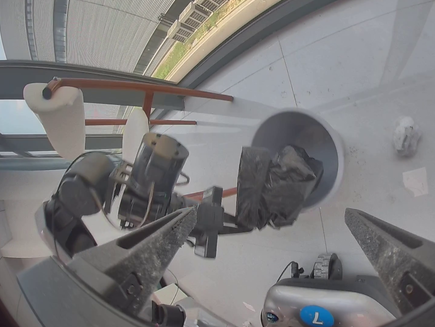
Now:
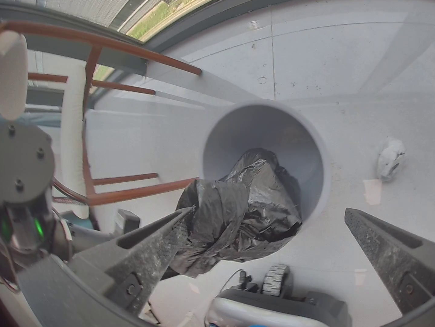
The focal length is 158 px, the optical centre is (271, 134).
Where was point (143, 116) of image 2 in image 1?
[188, 144]
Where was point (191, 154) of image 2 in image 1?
[236, 168]
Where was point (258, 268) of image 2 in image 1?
[308, 258]
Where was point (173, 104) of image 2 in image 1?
[214, 129]
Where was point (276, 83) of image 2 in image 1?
[296, 95]
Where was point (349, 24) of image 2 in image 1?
[343, 29]
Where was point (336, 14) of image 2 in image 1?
[330, 24]
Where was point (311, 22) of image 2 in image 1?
[311, 36]
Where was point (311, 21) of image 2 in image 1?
[312, 36]
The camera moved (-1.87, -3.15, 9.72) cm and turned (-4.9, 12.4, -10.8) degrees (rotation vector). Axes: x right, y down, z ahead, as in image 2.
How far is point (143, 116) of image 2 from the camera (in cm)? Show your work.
In image 1: (188, 144)
Lens distortion: too large to triangulate
Depth ≈ 73.7 cm
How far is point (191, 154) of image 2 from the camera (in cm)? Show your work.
In image 1: (236, 168)
Lens distortion: too large to triangulate
Depth ≈ 59.4 cm
